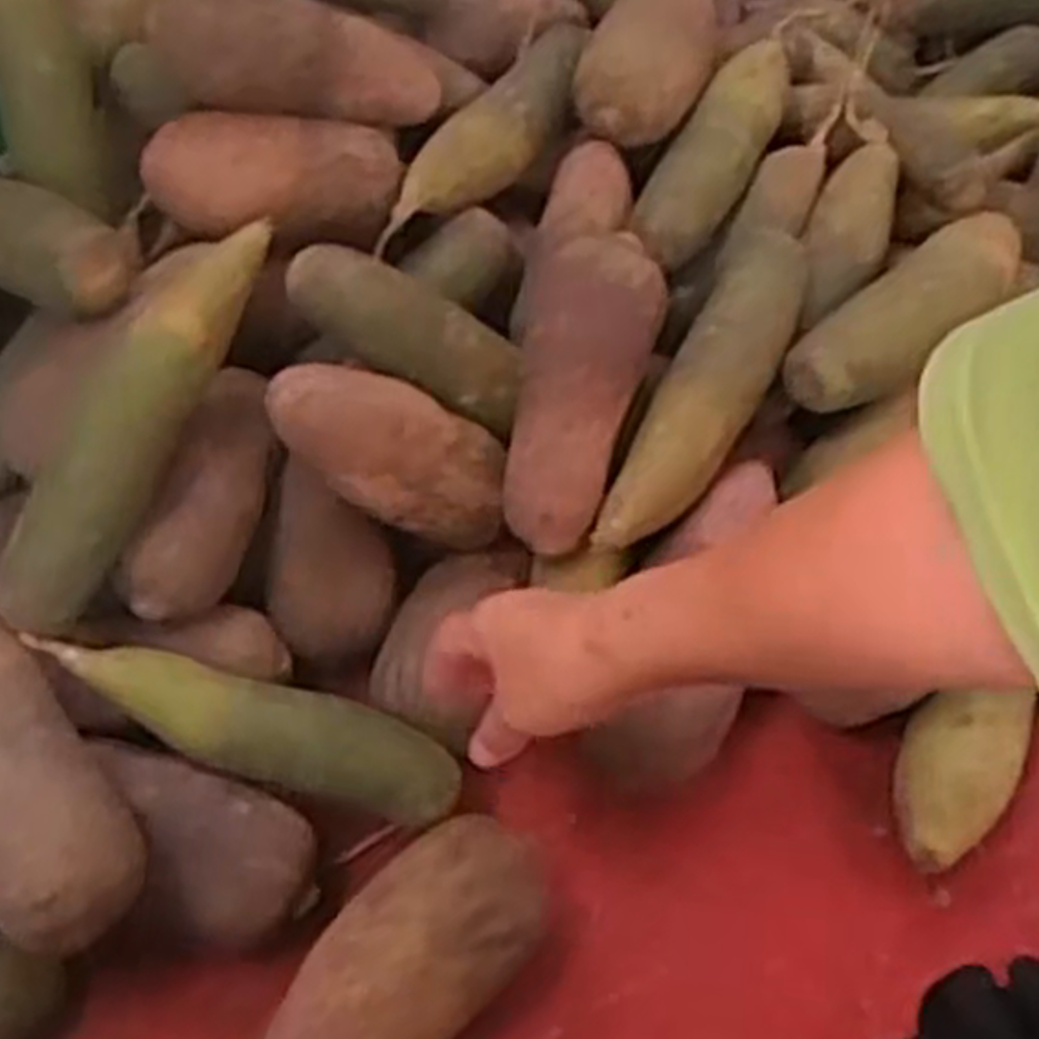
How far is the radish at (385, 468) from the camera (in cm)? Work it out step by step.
Edge pixels: (270, 380), (504, 523)
True size ~ 14.9 cm
Apparent size = sqrt((504 - 270)**2 + (523 - 380)**2) = 274 px
Focal length ~ 1340 px
Depth = focal length * true size / apparent size = 1340 * 14.9 / 274 = 72.9 cm
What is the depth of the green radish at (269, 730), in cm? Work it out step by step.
Edge pixels: (28, 645), (461, 778)
True size ~ 22.8 cm
Apparent size = sqrt((461 - 28)**2 + (778 - 645)**2) = 453 px
Depth = focal length * true size / apparent size = 1340 * 22.8 / 453 = 67.4 cm
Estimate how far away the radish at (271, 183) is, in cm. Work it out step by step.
Edge pixels: (138, 168), (397, 191)
True size ~ 14.9 cm
Apparent size = sqrt((397 - 138)**2 + (191 - 168)**2) = 260 px
Depth = focal length * true size / apparent size = 1340 * 14.9 / 260 = 76.8 cm
